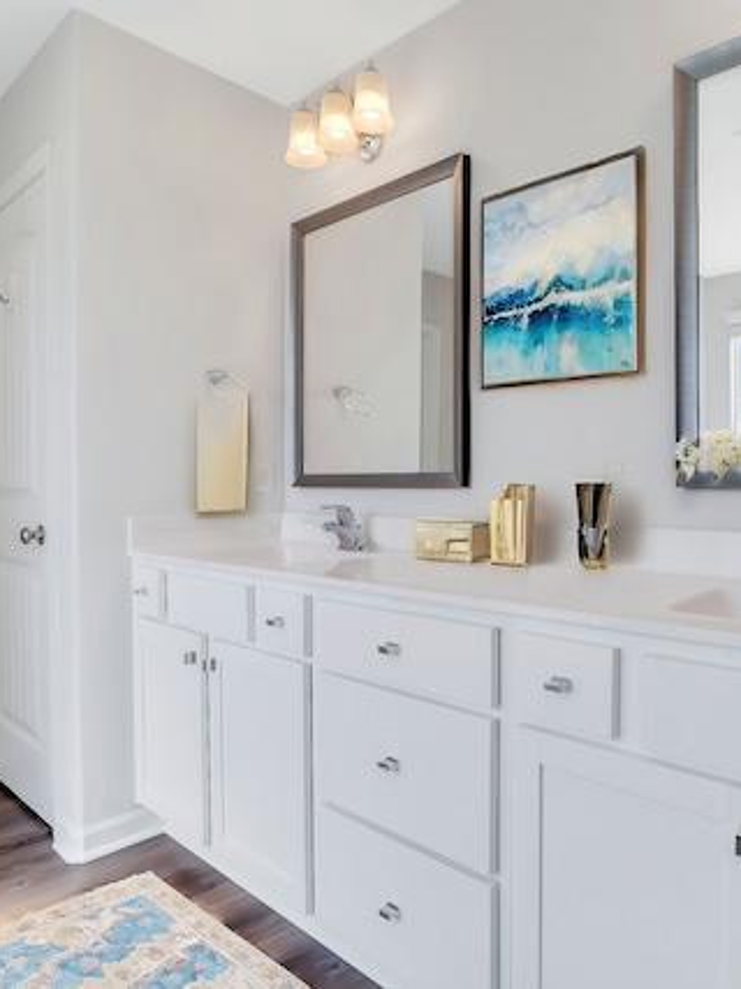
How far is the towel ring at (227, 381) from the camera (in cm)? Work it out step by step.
Endpoints: (206, 381), (248, 384)
Real span ~ 13.7 cm
Apparent span = sqrt((248 - 206)**2 + (384 - 381)**2) = 42 px
Focal length ~ 740 px
Distance from the camera = focal length * real span / apparent span = 740 * 13.7 / 42 = 241.4 cm
